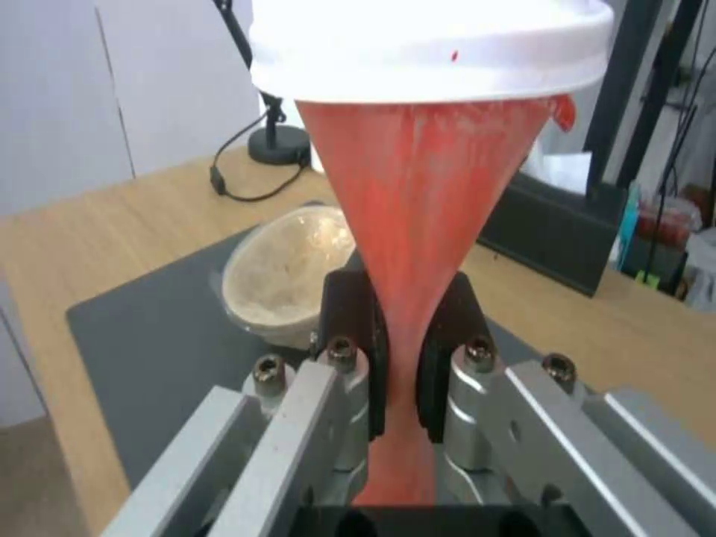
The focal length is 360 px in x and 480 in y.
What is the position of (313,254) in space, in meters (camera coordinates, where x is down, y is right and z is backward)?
(-0.014, -0.062, -0.495)

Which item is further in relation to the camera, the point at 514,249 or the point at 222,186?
the point at 222,186

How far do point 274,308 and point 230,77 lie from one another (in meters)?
0.887

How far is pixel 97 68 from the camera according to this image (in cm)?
97.2

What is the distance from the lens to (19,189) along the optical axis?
966 mm

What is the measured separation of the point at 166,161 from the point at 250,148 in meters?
0.499

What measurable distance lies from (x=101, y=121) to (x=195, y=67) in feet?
0.922

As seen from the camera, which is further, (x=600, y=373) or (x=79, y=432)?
(x=600, y=373)

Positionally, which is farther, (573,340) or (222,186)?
(222,186)

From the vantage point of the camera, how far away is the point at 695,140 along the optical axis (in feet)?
6.674

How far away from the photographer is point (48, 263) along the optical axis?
50.5 centimetres

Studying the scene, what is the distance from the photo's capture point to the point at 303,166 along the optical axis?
2.573 ft

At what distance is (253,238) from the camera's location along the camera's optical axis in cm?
44.6

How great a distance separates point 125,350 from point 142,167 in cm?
87.1

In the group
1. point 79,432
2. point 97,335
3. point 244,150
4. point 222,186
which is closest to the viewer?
point 79,432

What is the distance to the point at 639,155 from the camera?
1037 mm

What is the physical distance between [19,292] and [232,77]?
0.807 meters

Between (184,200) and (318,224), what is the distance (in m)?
0.310

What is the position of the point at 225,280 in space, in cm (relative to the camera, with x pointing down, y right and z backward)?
(1.0, -14.1, -38.3)

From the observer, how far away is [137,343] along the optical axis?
0.413m

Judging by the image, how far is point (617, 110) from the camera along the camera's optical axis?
627mm

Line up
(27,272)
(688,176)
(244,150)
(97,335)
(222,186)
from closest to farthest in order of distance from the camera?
(97,335) < (27,272) < (222,186) < (244,150) < (688,176)

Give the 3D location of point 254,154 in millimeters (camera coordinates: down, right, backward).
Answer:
(-188, -229, -798)
